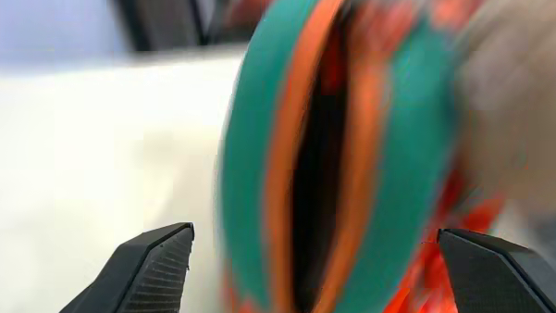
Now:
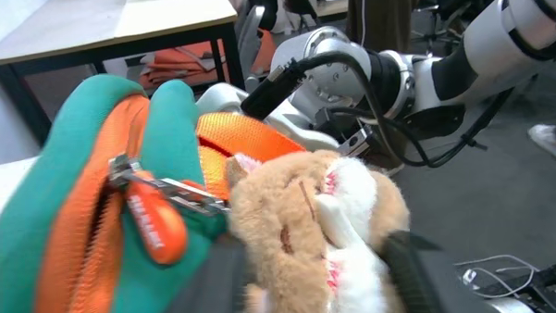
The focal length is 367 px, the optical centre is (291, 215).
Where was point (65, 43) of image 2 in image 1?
out of view
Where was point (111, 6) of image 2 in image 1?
out of view
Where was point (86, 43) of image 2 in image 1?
out of view
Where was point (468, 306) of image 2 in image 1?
on the gripper
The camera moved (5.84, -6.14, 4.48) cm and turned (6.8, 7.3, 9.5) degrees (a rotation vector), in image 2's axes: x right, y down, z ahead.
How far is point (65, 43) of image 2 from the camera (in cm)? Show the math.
Match in image 1: out of view, so can't triangulate
Depth ≈ 88.0 cm
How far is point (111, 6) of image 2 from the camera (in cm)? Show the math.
Match in image 1: out of view, so can't triangulate
Depth ≈ 104.0 cm
